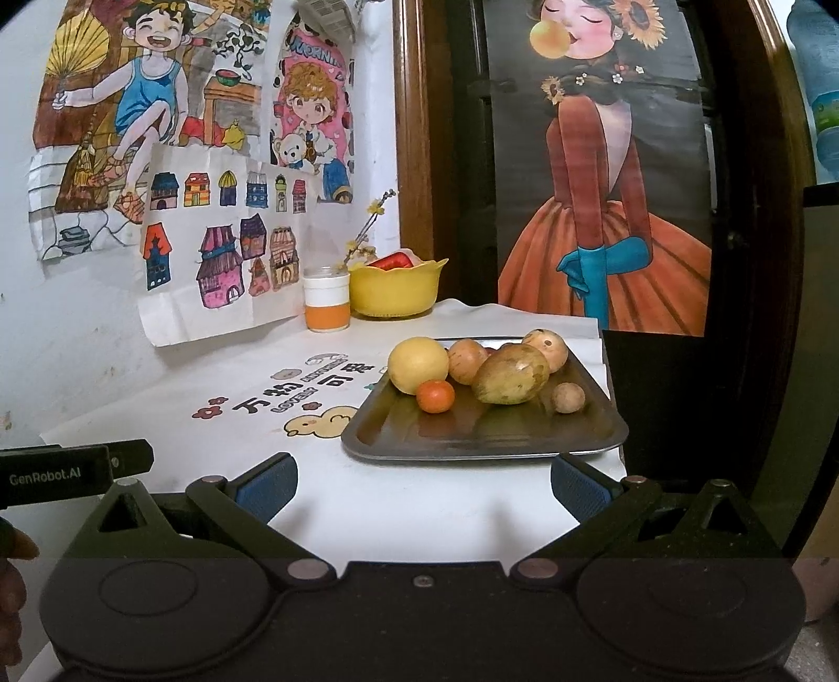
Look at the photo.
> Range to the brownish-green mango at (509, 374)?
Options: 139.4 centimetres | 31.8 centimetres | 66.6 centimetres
31.8 centimetres
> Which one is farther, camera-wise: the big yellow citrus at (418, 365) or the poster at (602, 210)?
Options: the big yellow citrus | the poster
the poster
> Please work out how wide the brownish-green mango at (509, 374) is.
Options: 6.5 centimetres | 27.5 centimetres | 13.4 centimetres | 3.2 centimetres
6.5 centimetres
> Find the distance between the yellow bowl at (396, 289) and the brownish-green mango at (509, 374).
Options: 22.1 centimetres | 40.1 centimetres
40.1 centimetres
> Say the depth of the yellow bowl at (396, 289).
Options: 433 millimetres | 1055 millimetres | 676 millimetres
676 millimetres
